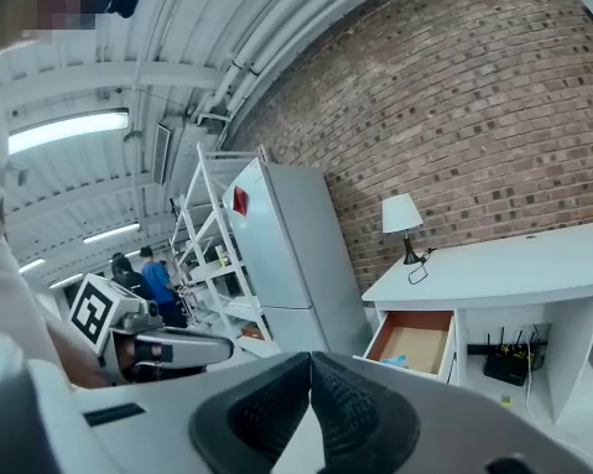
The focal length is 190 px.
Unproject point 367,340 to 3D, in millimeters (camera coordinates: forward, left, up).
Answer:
(1258, -548, -809)

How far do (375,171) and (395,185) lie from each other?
16.0 cm

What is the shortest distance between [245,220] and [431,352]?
1.175 meters

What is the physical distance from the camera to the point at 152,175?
8.178ft

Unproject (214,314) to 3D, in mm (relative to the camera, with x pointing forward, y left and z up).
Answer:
(2310, 1125, -1023)

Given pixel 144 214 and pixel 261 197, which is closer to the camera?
pixel 261 197

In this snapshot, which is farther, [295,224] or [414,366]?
[295,224]

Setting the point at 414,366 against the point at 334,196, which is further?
the point at 334,196

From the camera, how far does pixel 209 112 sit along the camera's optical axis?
5.746 ft

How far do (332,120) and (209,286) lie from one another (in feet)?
6.684

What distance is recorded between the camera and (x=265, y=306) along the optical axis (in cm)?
126.2

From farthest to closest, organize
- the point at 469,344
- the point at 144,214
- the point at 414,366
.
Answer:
the point at 144,214
the point at 469,344
the point at 414,366

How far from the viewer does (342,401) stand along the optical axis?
59 mm

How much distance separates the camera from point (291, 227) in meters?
1.033

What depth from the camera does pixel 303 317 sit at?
1.010 m

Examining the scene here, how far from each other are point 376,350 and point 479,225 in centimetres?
86.3

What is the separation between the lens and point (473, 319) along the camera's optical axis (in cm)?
73.9

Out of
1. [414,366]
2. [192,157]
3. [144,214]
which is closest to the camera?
[414,366]

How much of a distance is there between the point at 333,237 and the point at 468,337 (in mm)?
1110

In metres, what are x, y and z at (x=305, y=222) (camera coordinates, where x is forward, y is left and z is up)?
(1.114, -0.050, 0.089)

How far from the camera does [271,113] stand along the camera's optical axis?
1.700m

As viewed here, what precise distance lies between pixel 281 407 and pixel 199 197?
2.332 m

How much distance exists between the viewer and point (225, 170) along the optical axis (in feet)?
5.286
